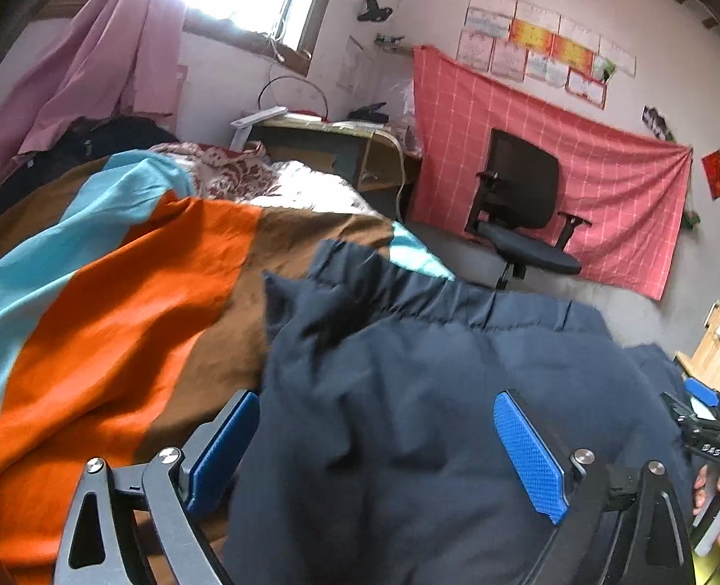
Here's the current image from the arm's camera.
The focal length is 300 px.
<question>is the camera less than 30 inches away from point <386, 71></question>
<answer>no</answer>
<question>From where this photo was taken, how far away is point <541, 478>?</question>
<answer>2.4 inches</answer>
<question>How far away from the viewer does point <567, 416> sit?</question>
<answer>4.6 inches</answer>
